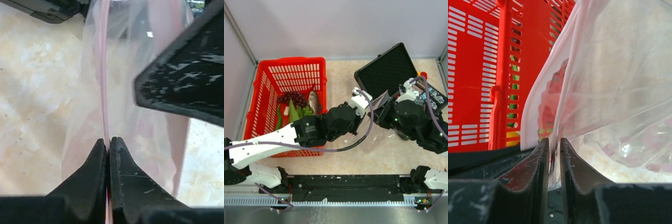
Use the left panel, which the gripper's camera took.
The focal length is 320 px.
* **measured depth of pixel (197, 68) (cm):** 11
* **farther one between pixel (64, 9) and pixel (66, 28):** pixel (66, 28)
* **pixel (6, 84) distance from lens (cm):** 44
* **camera-to-pixel (75, 93) distance (cm):** 44
* **pixel (52, 174) z distance from camera (cm):** 42
* **range to pixel (51, 86) (cm):** 44
